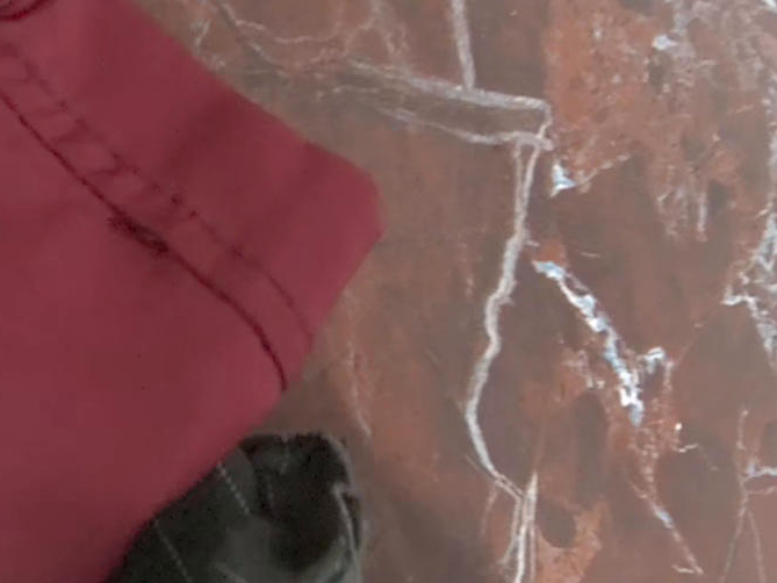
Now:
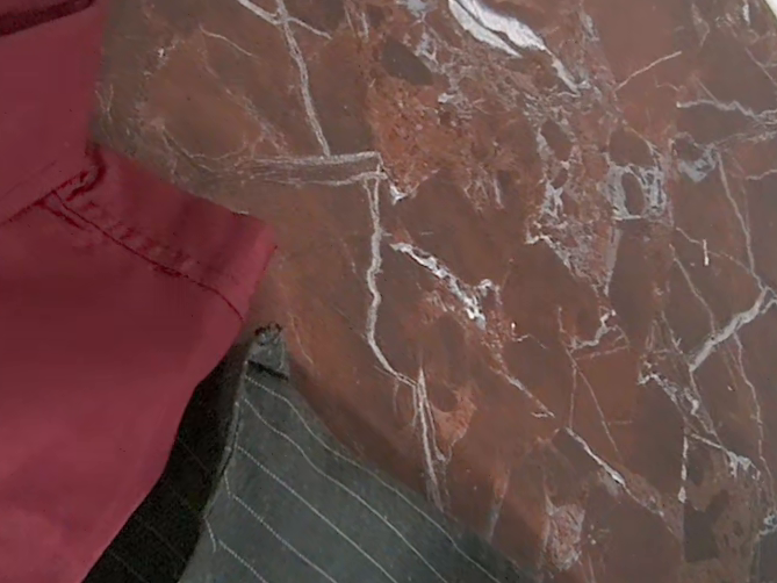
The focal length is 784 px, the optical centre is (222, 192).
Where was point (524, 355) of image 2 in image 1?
[682, 476]
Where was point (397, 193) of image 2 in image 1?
[562, 179]
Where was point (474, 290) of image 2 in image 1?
[637, 362]
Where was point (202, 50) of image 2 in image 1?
out of view
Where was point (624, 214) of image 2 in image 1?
out of view
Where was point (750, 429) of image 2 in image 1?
out of view
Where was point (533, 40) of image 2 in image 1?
out of view
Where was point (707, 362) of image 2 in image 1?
out of view
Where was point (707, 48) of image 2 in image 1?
out of view
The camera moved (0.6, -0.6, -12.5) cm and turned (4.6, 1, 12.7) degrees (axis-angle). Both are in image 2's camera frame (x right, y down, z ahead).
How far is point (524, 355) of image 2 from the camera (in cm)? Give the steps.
Match in image 1: (682, 476)
Lens distortion: small, but non-square pixels can throw off triangulation
Estimated depth ≈ 33.1 cm
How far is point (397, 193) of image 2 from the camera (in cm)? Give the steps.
Match in image 1: (562, 179)
Lens distortion: small
Without the rotation = (562, 179) rotated by (-4.6, -1, -12.7) degrees = (541, 169)
Shift in x = 541 - 397 = 144 px
Pixels from centre = 541 - 222 = 319 px
Depth = (focal length * move right - pixels from centre * move ahead) / shift = (784 * 0.6 - 319 * (-12.5)) / 144 = (470.4 - (-3987.5)) / 144 = 4457.9 / 144 = 31.0 cm
